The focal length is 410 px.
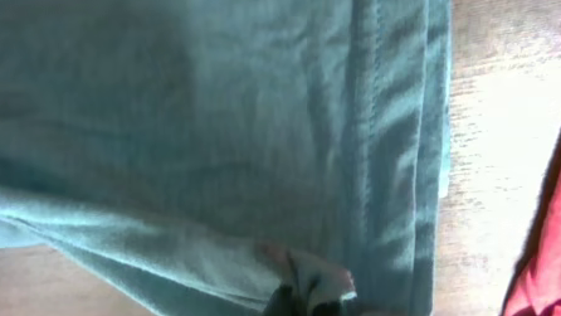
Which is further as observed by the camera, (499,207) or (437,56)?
(499,207)

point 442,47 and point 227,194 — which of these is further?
point 227,194

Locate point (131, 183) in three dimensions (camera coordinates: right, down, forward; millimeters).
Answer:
(-73, 12, 203)

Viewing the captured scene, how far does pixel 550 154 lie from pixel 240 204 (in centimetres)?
14.9

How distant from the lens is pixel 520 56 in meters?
0.160

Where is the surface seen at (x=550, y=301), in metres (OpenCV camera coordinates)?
(0.159, 0.085, 0.229)

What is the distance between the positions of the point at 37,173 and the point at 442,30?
0.652 feet

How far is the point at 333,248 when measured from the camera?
193mm

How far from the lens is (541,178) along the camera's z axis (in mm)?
193

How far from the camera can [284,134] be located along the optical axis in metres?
0.182

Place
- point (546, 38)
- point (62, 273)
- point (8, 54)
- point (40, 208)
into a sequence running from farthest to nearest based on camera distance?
point (62, 273), point (40, 208), point (8, 54), point (546, 38)

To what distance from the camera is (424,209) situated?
7.34 inches

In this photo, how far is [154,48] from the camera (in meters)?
0.176

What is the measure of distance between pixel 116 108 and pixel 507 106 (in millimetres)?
176

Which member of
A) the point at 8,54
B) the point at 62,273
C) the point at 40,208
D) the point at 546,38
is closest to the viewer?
the point at 546,38

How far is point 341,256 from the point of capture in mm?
192

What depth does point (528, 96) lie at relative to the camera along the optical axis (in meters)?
0.170

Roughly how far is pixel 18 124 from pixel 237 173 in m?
0.108

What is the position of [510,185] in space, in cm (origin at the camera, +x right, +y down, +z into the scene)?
(11.5, 1.4, 19.8)

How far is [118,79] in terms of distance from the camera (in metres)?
0.186

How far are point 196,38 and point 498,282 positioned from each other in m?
0.221

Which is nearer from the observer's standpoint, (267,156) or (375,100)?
(375,100)

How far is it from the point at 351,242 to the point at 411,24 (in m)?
0.100
